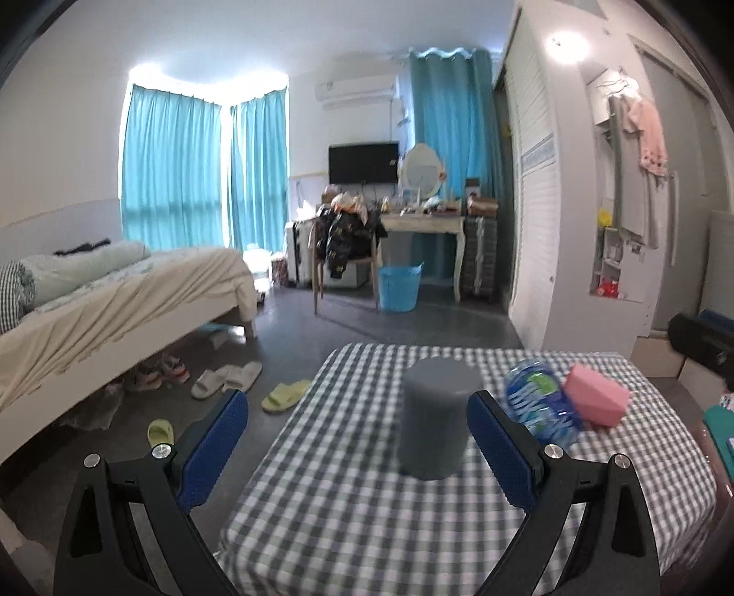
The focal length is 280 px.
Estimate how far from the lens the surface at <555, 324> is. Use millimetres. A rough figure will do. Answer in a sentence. It's 1061 mm away.
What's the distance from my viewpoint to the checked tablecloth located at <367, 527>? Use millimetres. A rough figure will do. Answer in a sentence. It's roughly 181 mm from the lens.
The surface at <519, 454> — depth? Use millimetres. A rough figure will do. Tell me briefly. Around 65 mm.
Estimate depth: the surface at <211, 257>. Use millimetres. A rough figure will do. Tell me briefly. Roughly 1324 mm.
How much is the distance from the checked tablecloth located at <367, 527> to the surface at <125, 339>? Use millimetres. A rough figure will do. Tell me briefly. About 1178 mm.
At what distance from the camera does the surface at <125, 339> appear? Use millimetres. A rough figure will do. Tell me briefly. Estimated at 868 mm.
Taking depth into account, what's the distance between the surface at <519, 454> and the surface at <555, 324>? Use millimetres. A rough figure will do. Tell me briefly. Best guess: 1317 mm.
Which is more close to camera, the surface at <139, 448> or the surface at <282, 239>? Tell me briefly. Looks like the surface at <139, 448>.
